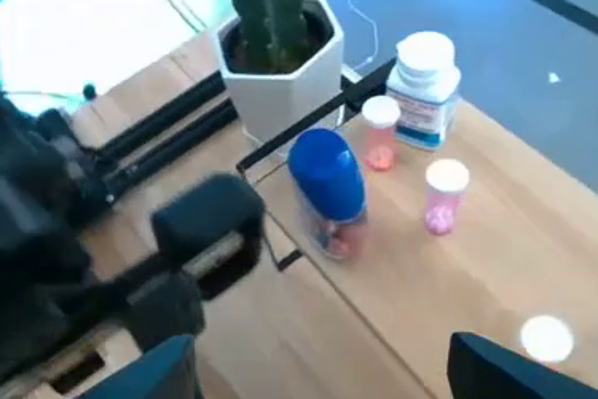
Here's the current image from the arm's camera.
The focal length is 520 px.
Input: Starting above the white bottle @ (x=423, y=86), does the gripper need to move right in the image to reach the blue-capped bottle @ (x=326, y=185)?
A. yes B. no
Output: B.
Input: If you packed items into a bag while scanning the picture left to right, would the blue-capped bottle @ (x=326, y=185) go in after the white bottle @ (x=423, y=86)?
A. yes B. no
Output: B.
